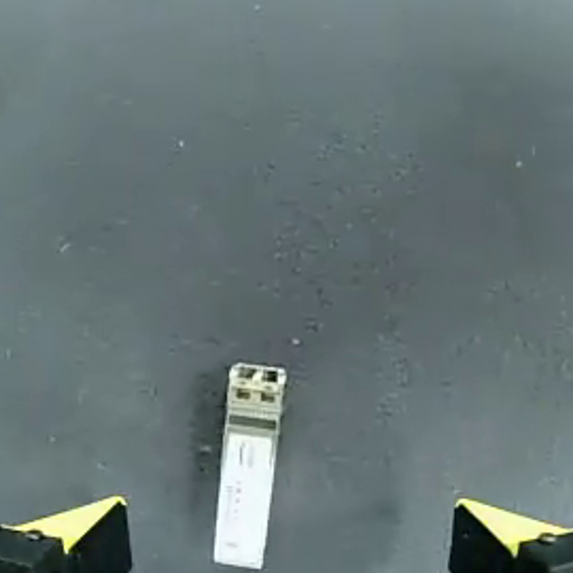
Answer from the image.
The true width of the optical module at 251,495 is 1.3 centimeters.
The camera depth at the optical module at 251,495 is 10.8 centimeters.
